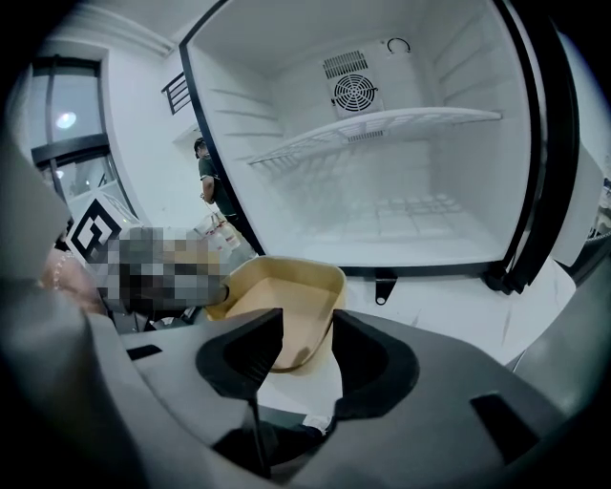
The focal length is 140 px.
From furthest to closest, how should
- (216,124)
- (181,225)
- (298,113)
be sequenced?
(181,225) > (298,113) > (216,124)

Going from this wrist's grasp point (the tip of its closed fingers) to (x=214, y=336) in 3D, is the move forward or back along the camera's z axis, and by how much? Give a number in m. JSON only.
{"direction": "back", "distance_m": 0.051}

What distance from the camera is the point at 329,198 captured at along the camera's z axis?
0.36m

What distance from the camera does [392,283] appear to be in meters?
0.18

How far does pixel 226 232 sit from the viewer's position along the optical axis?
94.81 inches

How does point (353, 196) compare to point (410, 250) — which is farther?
point (353, 196)

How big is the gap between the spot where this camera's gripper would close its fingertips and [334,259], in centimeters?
11.7

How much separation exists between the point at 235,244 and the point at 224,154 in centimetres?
271.2

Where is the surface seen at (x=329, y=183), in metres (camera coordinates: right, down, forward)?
(0.055, -0.137, 0.340)

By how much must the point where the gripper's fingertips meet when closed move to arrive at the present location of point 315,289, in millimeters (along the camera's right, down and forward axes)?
(17, 10, 69)

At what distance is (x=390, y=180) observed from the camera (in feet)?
0.94

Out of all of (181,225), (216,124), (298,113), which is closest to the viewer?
(216,124)

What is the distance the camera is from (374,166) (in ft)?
0.94

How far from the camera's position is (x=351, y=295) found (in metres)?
0.21

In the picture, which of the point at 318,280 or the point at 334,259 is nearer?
the point at 318,280

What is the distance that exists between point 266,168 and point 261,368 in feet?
0.92

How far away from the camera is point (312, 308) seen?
0.16m

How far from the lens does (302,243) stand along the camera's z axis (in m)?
0.27

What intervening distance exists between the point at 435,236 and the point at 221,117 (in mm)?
361

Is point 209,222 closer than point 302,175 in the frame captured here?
No

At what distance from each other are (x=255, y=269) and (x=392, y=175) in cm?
33.6

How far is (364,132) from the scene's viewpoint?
0.25m

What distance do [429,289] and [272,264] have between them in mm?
233

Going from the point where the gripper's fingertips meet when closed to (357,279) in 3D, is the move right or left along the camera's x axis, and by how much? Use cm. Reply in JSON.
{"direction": "right", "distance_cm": 8.9}

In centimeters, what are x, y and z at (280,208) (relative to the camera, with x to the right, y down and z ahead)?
(-5.4, -6.1, 28.2)

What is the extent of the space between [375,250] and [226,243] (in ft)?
8.86

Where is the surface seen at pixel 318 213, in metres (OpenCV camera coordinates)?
(0.028, -0.066, 0.365)
